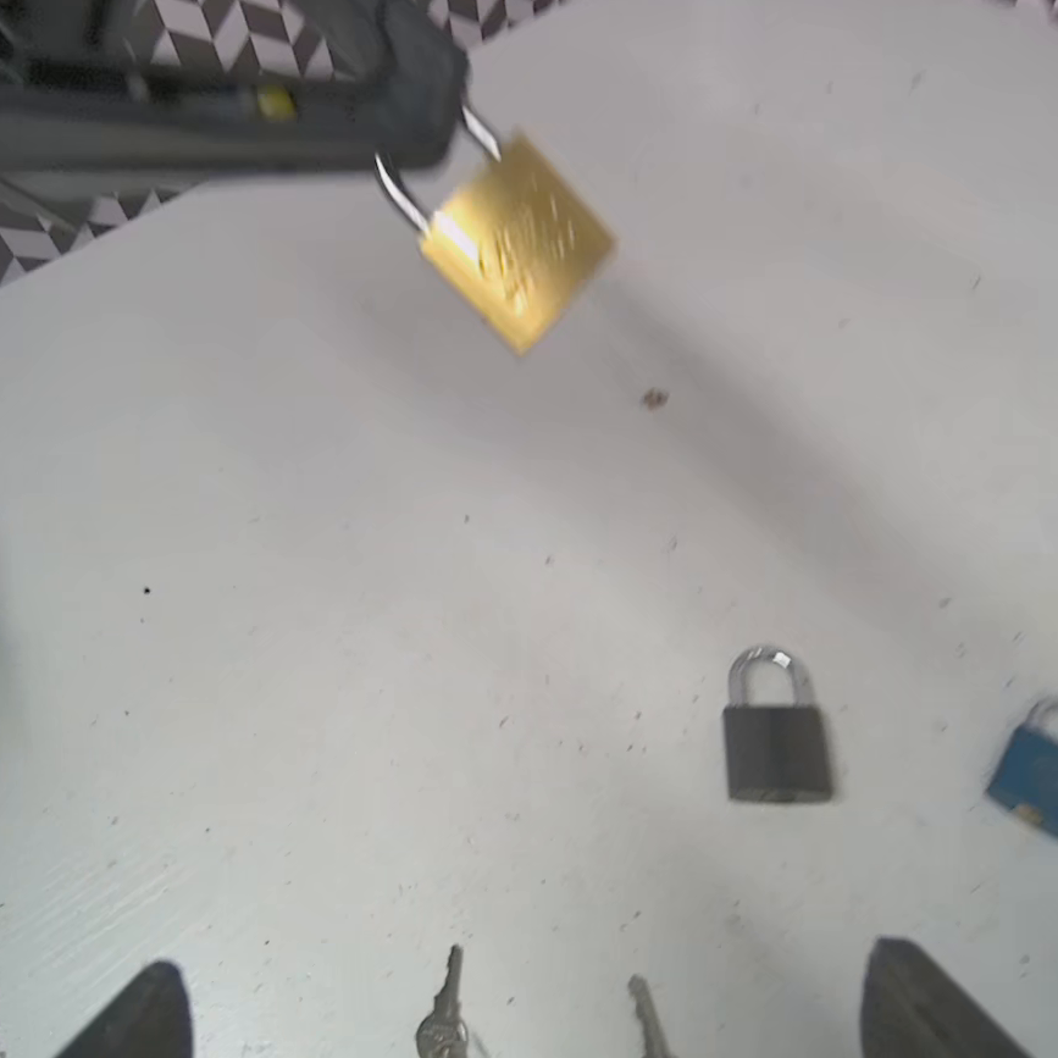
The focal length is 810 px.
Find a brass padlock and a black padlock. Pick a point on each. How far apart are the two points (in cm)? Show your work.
Brass padlock: at (515, 242), depth ~ 13.2 cm
Black padlock: at (775, 740), depth ~ 26.8 cm
Gap across the image ~ 13.6 cm
Depth gap = 26.8 - 13.2 = 13.6 cm
Distance = sqrt(gap across the image**2 + depth gap**2) = sqrt(13.6**2 + 13.6**2) = 19.2 cm
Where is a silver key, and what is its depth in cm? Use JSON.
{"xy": [442, 1035], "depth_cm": 24.0}
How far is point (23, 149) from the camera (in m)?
0.124
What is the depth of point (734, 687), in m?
0.288
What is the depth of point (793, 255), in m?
0.410
